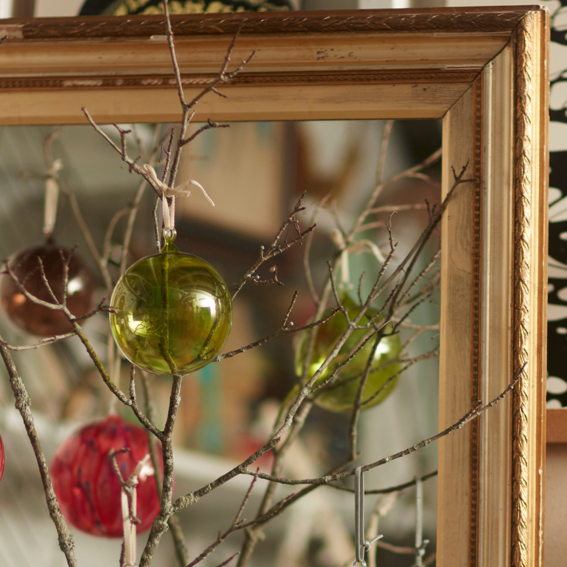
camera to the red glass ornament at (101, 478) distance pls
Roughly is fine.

554 mm

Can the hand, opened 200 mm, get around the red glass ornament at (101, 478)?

yes

